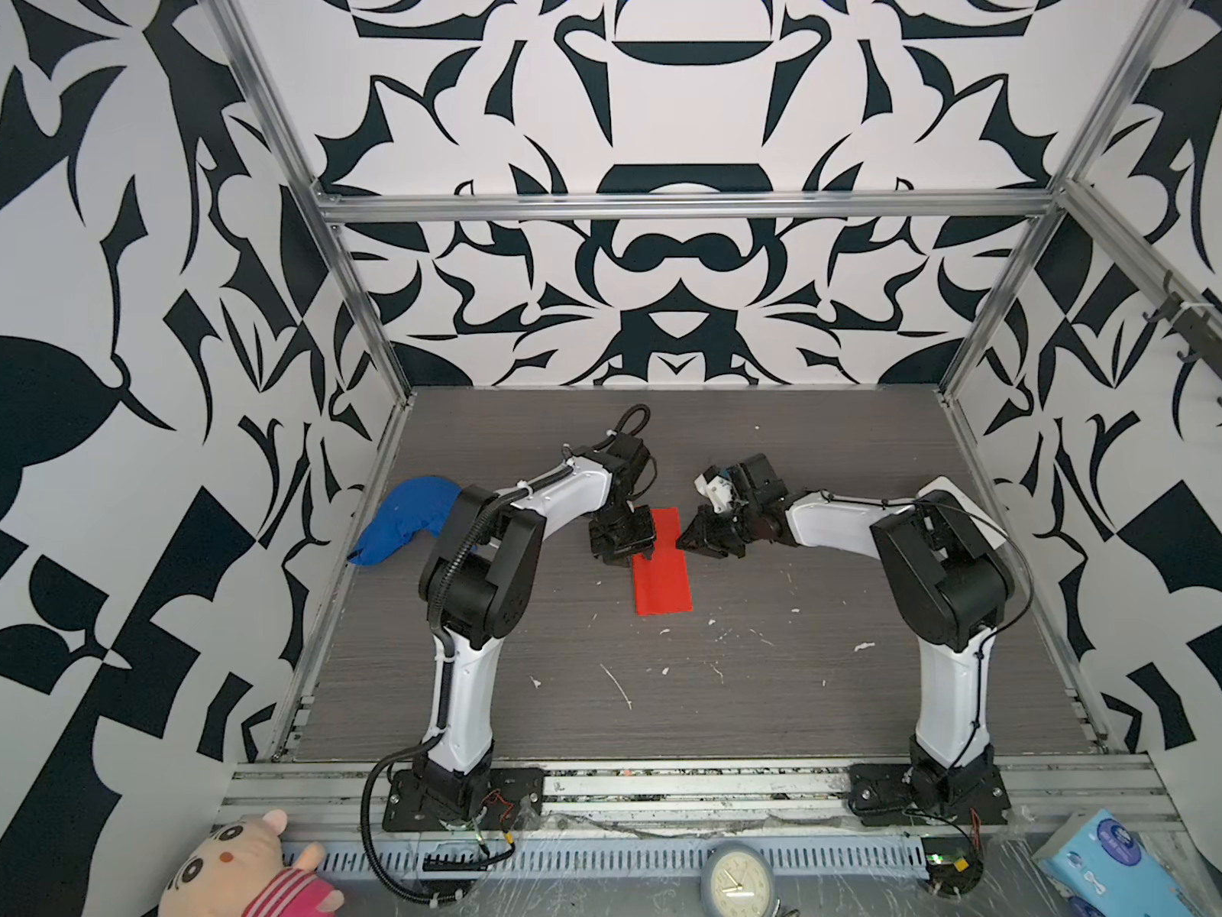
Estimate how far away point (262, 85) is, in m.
0.81
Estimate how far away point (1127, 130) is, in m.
0.83
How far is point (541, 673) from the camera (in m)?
0.86
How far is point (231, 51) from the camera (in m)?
0.77
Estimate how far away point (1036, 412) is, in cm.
101.9
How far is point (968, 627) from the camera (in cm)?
54.6
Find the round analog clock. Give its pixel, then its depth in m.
(738, 878), 0.663 m
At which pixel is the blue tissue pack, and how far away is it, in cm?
(1096, 865), 66.4 cm
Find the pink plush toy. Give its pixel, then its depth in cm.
(245, 866), 64.3 cm
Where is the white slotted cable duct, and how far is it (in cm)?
(572, 856), 71.5 cm
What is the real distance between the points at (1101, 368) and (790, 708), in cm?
69.0
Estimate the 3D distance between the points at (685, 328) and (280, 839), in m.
1.01
